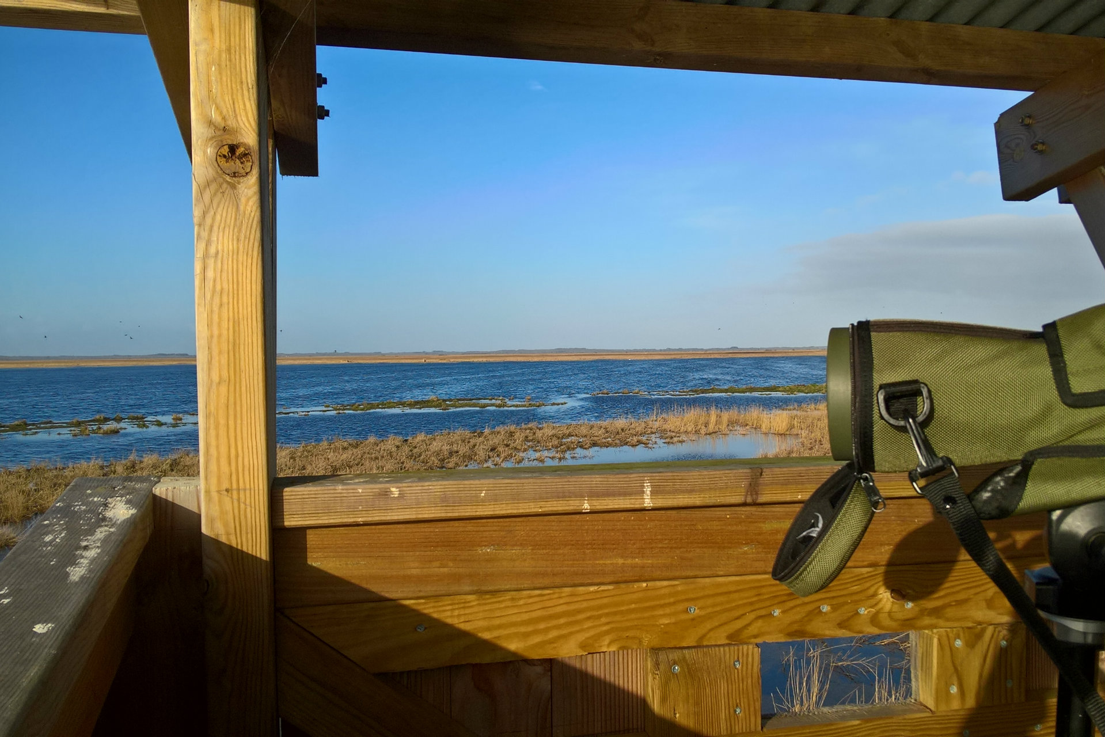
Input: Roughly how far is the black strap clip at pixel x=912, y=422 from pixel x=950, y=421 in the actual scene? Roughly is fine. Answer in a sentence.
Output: Between the black strap clip at pixel x=912, y=422 and pixel x=950, y=421, the distance is 3cm.
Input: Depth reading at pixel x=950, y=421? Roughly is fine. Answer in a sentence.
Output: From the lens, pixel x=950, y=421 is about 60cm away.
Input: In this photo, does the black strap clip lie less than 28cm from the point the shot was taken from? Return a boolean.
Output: False
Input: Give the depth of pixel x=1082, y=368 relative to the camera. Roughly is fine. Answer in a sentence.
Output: The distance from the camera to pixel x=1082, y=368 is 59cm.
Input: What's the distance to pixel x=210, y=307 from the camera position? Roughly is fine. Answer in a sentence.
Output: Pixel x=210, y=307 has a depth from the camera of 87cm.
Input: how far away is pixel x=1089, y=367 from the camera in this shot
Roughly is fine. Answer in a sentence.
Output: From the viewpoint of this photo, pixel x=1089, y=367 is 59cm away.
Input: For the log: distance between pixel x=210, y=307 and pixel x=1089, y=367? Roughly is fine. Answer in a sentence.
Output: Measured in 3D, the distance from pixel x=210, y=307 to pixel x=1089, y=367 is 72cm.
